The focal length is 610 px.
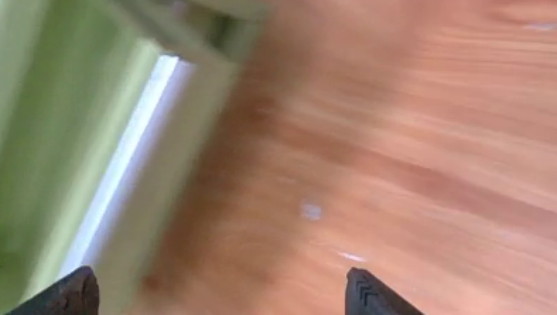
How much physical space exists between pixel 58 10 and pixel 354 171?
19.2 cm

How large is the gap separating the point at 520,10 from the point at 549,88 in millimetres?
41

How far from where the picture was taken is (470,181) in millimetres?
303

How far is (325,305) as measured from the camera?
1.157 feet

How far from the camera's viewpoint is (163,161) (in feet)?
1.039

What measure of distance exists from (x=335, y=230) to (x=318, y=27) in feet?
0.419

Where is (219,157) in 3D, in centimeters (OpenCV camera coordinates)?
(-4.2, 0.0, 43.6)

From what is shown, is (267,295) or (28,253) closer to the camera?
(267,295)

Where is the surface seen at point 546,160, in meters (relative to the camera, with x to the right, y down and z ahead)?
(0.120, 0.002, 0.280)

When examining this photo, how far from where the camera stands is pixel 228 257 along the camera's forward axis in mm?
416

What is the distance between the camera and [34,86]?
0.370 meters

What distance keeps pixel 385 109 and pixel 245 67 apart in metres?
0.124

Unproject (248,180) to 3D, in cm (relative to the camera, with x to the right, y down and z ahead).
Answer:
(-2.1, 1.6, 41.3)

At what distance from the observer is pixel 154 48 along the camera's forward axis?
0.274 meters

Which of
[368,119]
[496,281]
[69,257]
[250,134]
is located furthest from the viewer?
[250,134]

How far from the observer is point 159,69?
0.275 meters

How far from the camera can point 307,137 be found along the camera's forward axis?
0.381 meters

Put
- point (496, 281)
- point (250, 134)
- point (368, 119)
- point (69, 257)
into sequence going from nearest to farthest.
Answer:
point (496, 281) < point (69, 257) < point (368, 119) < point (250, 134)

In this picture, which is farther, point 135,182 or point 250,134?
point 250,134

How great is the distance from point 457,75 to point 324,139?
8.9 cm

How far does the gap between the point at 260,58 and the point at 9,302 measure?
9.27 inches

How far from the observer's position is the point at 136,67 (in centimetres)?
27.8

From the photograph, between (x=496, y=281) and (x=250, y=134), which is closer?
(x=496, y=281)
